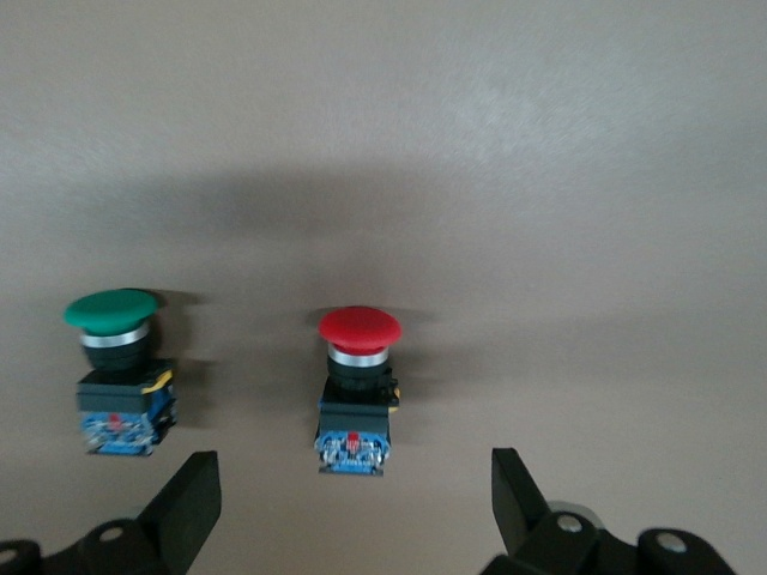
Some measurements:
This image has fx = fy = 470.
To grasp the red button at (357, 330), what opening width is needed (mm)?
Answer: The red button at (357, 330) is roughly 37 mm across.
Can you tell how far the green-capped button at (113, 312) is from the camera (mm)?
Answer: Measured from the camera, the green-capped button at (113, 312) is 211 mm away.
